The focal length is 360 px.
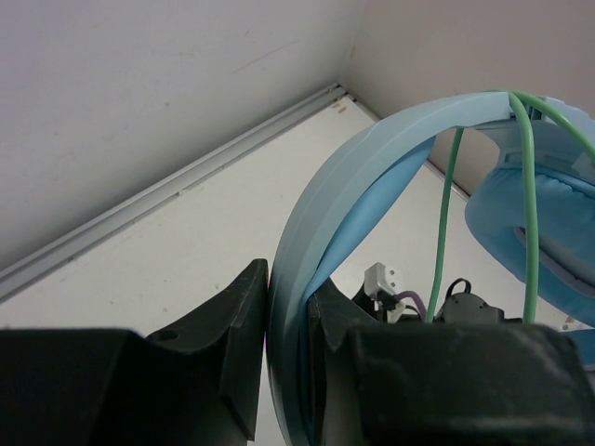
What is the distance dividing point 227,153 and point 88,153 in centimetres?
26.9

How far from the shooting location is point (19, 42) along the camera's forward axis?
387 millimetres

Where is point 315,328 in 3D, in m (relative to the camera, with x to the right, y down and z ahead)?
(0.003, 0.022, 0.078)

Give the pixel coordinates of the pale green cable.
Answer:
[532, 215]

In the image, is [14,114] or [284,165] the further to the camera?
[284,165]

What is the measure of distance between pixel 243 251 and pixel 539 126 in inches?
21.67

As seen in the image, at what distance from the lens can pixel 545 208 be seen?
0.525ft

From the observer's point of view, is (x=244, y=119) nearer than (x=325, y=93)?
Yes

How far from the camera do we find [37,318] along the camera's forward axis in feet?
1.756

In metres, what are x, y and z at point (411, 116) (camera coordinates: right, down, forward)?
(0.037, -0.037, 0.119)

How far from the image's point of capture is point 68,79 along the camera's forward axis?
1.484 feet

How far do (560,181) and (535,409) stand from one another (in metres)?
0.158

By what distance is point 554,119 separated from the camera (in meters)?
0.138

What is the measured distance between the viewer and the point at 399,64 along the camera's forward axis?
0.823 m

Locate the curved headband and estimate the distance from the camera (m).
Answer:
[372,167], 0.112 m

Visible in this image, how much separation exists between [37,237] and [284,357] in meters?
0.644

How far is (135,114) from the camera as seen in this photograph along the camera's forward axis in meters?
0.566

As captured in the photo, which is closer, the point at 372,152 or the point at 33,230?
the point at 372,152

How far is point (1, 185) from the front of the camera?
488mm
